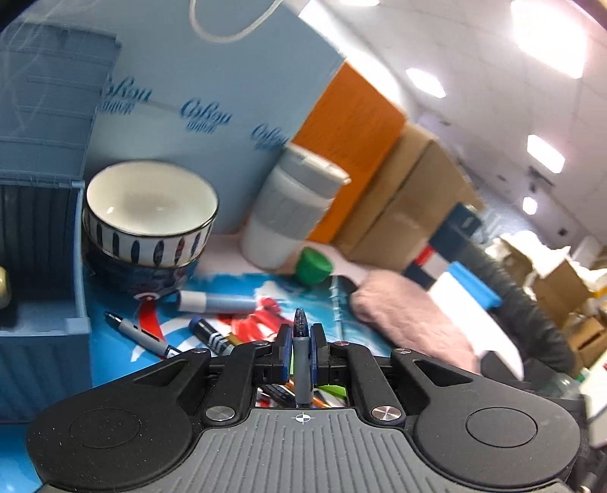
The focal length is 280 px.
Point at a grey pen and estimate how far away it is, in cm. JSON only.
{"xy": [138, 333], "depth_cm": 17.1}
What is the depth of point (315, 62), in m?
0.243
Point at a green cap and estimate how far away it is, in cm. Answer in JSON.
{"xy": [313, 266], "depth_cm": 34.9}
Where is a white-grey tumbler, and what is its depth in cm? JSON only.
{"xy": [292, 208], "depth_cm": 30.1}
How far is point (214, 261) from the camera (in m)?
0.303
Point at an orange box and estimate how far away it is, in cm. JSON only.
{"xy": [353, 129], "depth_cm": 38.5}
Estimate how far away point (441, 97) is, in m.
3.799
